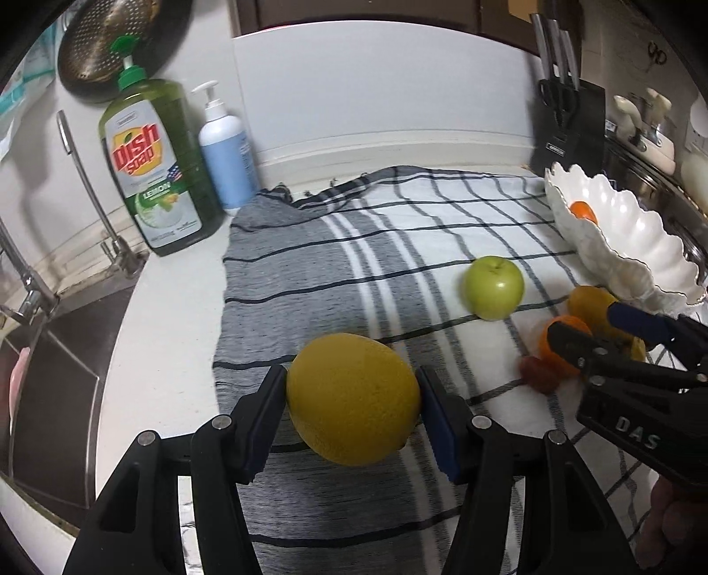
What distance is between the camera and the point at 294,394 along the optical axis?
0.321 feet

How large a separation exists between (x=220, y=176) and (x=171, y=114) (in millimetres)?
109

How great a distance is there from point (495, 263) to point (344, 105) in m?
0.312

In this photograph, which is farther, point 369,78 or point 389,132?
point 389,132

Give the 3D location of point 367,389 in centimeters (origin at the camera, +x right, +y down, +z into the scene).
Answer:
(0.6, 3.1, 9.0)

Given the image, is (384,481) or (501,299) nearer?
(384,481)

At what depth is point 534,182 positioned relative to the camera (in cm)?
33.8

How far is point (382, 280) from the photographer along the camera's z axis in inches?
9.19

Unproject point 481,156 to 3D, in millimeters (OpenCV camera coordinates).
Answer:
(236, -260, 401)

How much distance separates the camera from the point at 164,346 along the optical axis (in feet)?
0.670

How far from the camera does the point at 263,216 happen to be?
29.5 centimetres

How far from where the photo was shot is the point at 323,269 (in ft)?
0.811

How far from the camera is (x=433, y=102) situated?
0.333 m

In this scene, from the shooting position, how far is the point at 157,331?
0.216 meters

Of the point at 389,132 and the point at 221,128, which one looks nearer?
the point at 221,128

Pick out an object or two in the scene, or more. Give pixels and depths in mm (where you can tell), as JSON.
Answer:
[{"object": "yellow lemon", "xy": [352, 400], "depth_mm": 88}, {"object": "checked cloth", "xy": [354, 248], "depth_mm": 265}, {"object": "dish soap bottle", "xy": [152, 168], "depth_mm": 212}, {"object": "sink", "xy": [48, 354]}, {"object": "knife block", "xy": [569, 128]}, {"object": "blue pump bottle", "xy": [227, 151], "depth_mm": 265}]

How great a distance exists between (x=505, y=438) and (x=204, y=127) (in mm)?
381

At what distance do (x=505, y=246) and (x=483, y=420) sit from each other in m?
0.242
